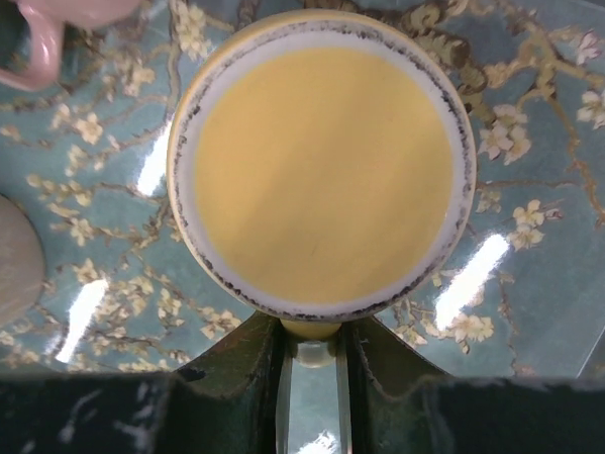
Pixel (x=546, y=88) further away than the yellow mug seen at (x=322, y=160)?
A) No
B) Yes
B)
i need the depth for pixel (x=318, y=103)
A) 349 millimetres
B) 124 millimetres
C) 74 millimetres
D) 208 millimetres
C)
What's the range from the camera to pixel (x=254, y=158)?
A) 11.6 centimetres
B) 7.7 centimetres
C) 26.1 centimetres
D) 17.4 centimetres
B)
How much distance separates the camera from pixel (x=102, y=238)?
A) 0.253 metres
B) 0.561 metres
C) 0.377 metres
A)
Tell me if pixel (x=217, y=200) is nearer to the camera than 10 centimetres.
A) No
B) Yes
B)
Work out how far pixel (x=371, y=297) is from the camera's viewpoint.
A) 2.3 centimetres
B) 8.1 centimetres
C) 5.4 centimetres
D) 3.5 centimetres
B)
